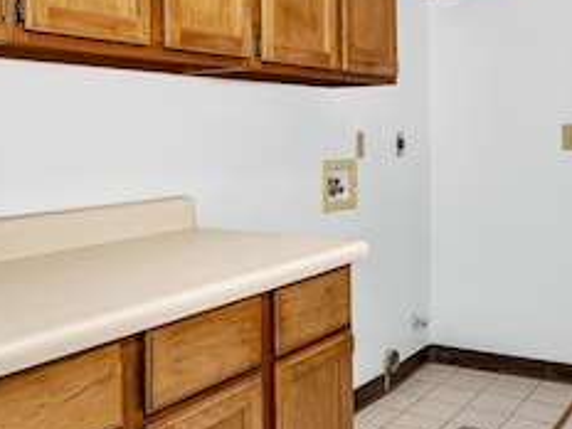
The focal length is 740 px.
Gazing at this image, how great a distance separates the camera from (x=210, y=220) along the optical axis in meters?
2.41

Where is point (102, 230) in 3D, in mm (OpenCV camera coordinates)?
(-483, 35, 1976)

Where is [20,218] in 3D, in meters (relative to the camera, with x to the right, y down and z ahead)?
(-0.63, 0.00, 1.80)

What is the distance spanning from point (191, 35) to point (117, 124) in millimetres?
404

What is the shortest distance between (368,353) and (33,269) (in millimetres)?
1940

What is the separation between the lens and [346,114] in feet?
10.0

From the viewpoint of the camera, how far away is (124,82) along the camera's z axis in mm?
2079

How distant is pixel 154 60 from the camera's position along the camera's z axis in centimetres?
178

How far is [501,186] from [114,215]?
2174mm

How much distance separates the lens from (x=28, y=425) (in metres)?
1.19

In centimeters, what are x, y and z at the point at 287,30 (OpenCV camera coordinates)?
(0, -54, 212)

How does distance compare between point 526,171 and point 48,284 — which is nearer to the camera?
point 48,284

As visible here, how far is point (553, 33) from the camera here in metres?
3.35

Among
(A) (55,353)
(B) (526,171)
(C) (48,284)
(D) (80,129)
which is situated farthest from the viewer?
(B) (526,171)

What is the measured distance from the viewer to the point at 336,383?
6.39ft

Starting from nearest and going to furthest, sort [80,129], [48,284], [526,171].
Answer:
[48,284]
[80,129]
[526,171]

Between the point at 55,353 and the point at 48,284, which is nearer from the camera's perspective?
the point at 55,353

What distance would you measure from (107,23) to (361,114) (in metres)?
1.72

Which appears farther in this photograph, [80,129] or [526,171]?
[526,171]

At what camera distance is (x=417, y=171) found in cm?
365

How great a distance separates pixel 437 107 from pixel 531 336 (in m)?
1.20

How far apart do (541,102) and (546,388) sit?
1.31 m

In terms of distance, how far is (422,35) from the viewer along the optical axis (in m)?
3.63
